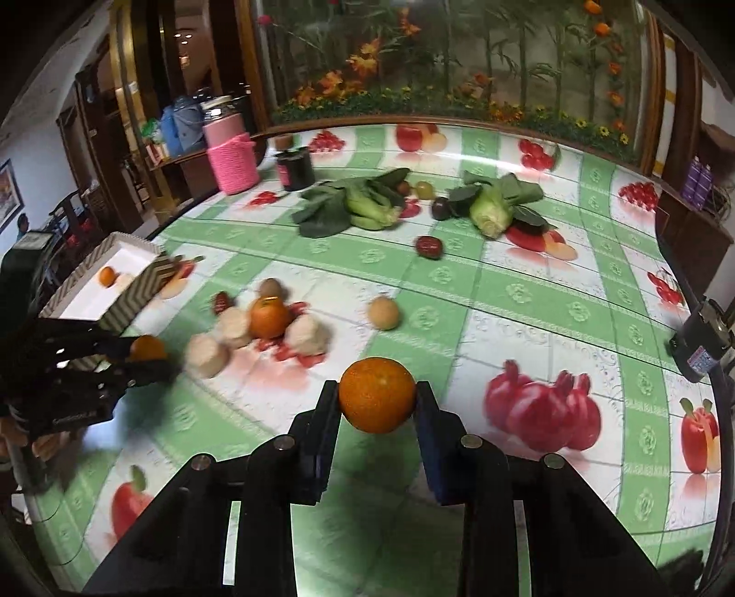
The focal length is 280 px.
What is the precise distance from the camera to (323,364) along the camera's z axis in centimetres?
18.4

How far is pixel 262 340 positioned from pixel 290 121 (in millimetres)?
1372

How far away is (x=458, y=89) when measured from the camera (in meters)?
0.836

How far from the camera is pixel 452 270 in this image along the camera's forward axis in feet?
0.782

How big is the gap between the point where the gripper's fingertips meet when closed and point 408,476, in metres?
0.051

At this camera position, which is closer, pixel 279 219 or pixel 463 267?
pixel 463 267

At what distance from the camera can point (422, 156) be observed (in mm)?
407

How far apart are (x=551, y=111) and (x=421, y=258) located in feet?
3.716

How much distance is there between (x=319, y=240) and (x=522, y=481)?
10.89 inches

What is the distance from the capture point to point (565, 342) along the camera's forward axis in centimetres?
17.8

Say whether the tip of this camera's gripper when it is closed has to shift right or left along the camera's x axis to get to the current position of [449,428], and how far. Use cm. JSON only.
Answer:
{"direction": "right", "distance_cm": 2.2}

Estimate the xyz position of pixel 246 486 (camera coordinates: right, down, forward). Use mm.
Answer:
(-30, 40, 53)

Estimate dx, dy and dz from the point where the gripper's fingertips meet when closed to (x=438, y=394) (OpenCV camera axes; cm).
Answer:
(3.8, 1.1, 3.5)

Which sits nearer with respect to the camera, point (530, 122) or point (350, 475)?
point (350, 475)

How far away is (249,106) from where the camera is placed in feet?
3.348

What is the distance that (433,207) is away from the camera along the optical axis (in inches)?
11.57

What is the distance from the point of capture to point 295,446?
71 mm

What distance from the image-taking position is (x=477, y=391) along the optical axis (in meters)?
0.162

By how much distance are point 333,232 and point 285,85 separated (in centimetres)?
132.5

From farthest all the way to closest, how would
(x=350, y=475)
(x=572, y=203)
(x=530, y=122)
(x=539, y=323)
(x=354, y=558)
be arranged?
(x=530, y=122) > (x=572, y=203) > (x=539, y=323) > (x=350, y=475) > (x=354, y=558)

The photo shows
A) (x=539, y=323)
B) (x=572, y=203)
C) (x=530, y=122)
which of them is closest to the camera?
(x=539, y=323)

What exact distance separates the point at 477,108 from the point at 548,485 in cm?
123.2

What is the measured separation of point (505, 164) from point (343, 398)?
42.6cm

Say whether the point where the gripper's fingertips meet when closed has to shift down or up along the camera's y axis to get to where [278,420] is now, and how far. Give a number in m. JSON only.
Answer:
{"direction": "down", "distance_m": 0.028}

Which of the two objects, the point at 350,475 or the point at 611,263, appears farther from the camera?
the point at 611,263

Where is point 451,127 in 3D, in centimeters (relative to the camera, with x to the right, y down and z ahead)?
(12.2, -30.0, 36.4)

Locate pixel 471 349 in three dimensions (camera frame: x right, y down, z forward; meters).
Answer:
(0.065, 0.022, 0.184)
